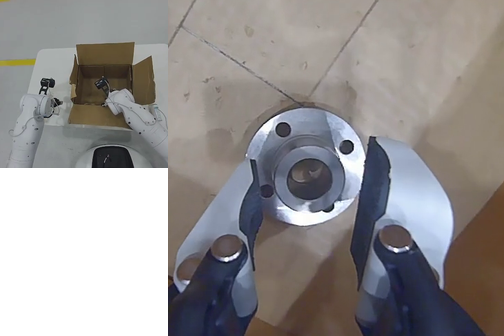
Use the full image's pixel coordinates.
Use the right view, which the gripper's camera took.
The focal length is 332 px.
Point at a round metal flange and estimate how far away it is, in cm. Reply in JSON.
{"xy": [307, 174], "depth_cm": 15.3}
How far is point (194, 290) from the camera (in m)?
0.077
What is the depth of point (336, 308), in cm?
17.8
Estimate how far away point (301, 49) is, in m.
0.137
